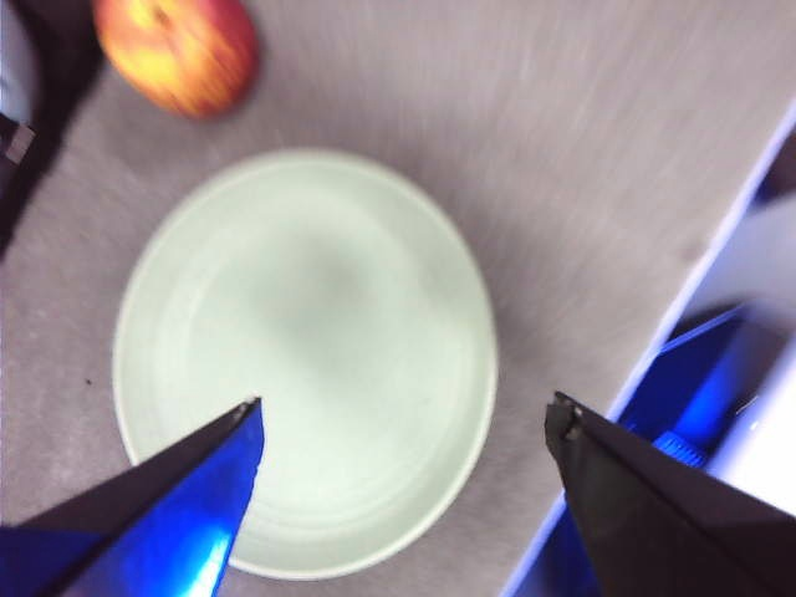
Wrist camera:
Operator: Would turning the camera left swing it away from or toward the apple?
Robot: Toward
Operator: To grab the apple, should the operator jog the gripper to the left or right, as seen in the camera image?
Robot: Left
